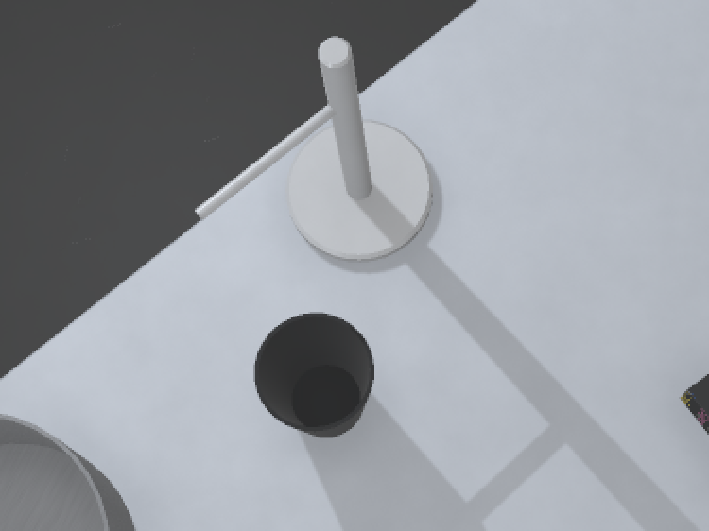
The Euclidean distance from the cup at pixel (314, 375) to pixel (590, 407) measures 8 in.
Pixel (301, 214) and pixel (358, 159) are 4 in apart.
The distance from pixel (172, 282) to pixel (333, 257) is 5 in.
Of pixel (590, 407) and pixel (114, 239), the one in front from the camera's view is pixel (590, 407).
